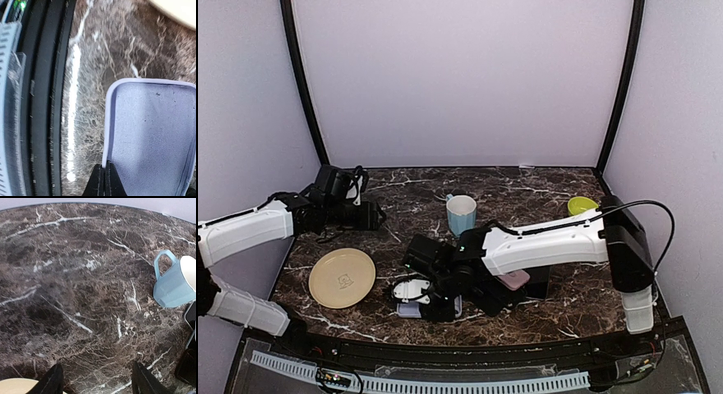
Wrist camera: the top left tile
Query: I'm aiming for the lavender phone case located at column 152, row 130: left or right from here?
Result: To reach the lavender phone case located at column 152, row 130, the hand has to go right.
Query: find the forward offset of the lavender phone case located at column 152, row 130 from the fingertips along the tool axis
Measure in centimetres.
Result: The forward offset of the lavender phone case located at column 152, row 130 from the gripper's fingertips along the tool axis is 3.8 centimetres.
